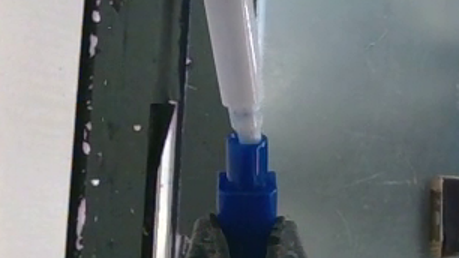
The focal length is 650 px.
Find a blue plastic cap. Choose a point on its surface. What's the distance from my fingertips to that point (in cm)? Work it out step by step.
Where the fingertips would meet: at (253, 231), depth: about 14.9 cm
Blue plastic cap: at (245, 182), depth: about 13.5 cm
Ahead = object depth - fingertip depth = 13.5 - 14.9 = -1.4 cm
Right of the fingertips: about -0.1 cm
Down from the fingertips: about -1.2 cm
Distance = sqrt(ahead^2 + right^2 + down^2) = sqrt((-1.4)^2 + (-0.1)^2 + (-1.2)^2) = 1.8 cm
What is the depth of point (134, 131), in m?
0.341
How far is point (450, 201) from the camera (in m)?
0.606
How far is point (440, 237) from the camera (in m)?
0.588
